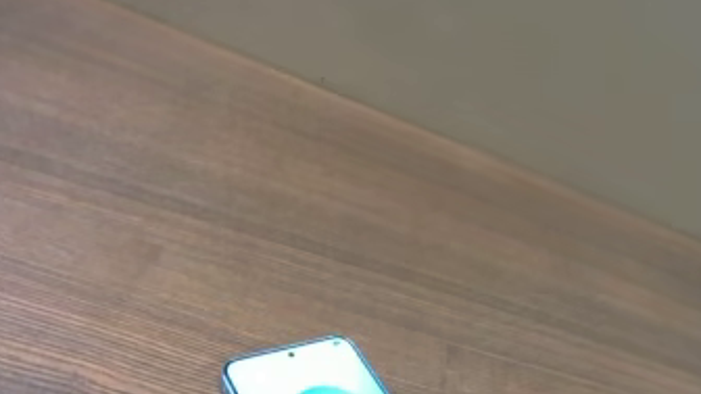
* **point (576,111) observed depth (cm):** 59.9
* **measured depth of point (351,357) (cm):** 34.0
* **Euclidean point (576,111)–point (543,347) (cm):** 27.0
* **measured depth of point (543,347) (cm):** 41.2
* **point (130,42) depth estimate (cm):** 55.8
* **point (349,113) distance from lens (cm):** 59.1
